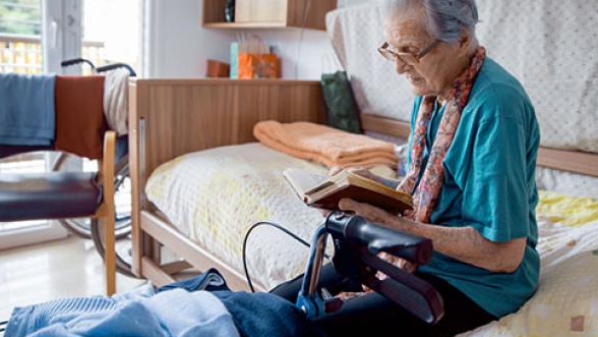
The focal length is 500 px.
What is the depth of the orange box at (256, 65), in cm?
277.5
